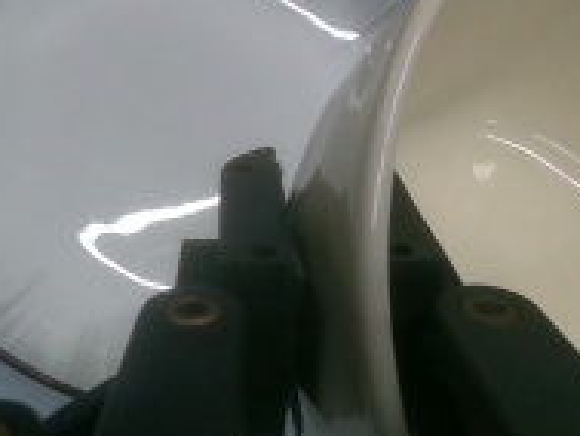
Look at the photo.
[request] Range to the point at (271, 231) (metres)? A rough figure will do. Number only.
[reply] 0.08
[request] Check whether the distance from the camera to the point at (541, 158) exceeds 0.3m.
[reply] no
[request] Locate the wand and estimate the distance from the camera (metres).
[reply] not found
